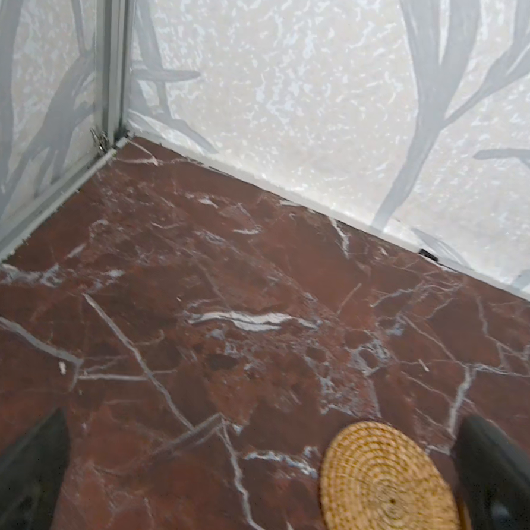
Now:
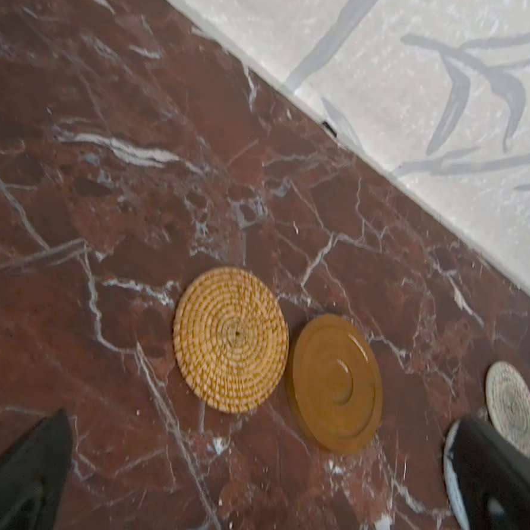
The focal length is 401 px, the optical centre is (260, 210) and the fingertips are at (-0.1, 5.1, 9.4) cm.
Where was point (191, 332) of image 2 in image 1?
[341, 504]
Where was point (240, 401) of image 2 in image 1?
out of view
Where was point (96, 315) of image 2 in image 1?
[243, 494]
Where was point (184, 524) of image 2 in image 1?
out of view
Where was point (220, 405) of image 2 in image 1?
out of view
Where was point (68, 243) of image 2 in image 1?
[208, 419]
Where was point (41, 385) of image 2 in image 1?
out of view
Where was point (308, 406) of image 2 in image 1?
out of view
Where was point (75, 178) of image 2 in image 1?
[206, 355]
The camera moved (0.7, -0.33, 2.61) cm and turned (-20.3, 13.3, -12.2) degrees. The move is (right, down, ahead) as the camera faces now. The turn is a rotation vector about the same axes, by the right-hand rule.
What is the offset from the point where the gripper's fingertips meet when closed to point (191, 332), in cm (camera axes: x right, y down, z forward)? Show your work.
Match in image 1: (341, 504)
Lens distortion: small, but non-square pixels can throw off triangulation
Depth ≈ 30.7 cm
Right of the camera ≈ -5.2 cm
Down from the camera ≈ 8.8 cm
From the fingertips = (right, down, depth) − fingertips = (-5.2, 8.8, 30.7) − (-0.1, 5.1, 9.4) = (-5.1, 3.7, 21.3) cm
Would closing now pinch that exact spot? no
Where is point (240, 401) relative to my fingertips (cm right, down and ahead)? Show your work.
Match in image 1: out of view, so can't triangulate
Depth ≈ 30.8 cm
Right of the camera ≈ -1.5 cm
Down from the camera ≈ 13.7 cm
From the fingertips = (right, down, depth) − fingertips = (-1.5, 13.7, 30.8) − (-0.1, 5.1, 9.4) = (-1.4, 8.6, 21.4) cm
Would closing now pinch that exact spot? no
